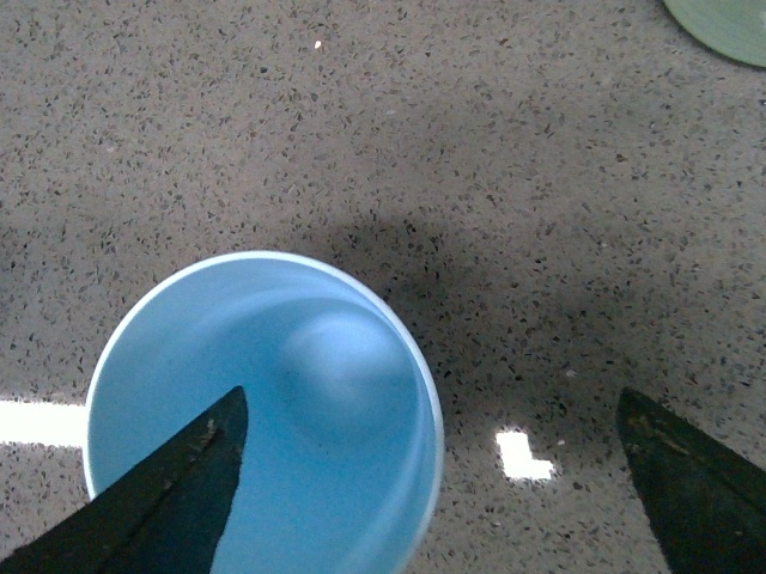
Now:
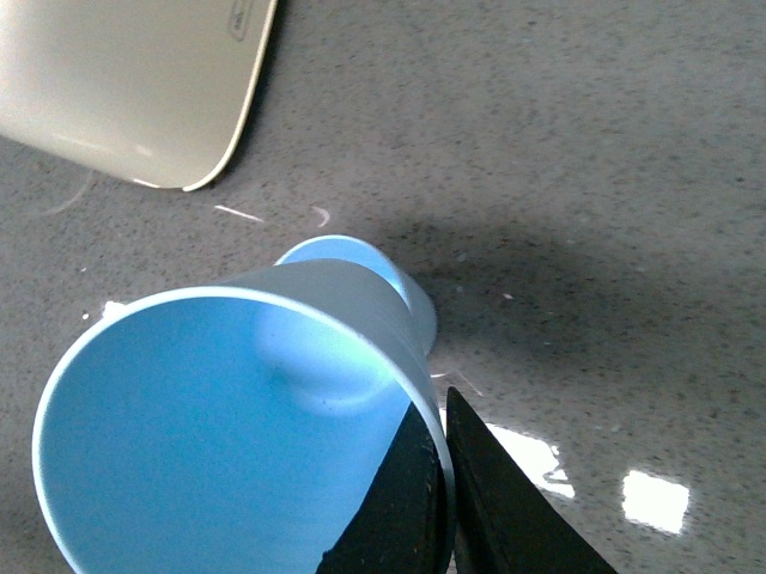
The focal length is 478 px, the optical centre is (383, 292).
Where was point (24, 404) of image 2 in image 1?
out of view
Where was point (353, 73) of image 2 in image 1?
out of view
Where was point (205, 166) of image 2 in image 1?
out of view
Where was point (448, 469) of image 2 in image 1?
on the gripper
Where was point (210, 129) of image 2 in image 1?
out of view
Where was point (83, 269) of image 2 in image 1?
out of view
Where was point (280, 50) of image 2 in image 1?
out of view
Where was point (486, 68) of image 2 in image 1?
out of view
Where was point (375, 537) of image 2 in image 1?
on the gripper
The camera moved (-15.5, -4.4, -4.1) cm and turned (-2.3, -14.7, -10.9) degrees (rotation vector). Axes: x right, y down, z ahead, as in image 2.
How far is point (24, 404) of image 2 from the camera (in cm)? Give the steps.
In image 1: out of view, so can't triangulate
Depth by eye ≈ 40.1 cm
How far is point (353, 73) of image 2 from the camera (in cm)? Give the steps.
In image 1: out of view, so can't triangulate
Depth by eye ≈ 31.5 cm
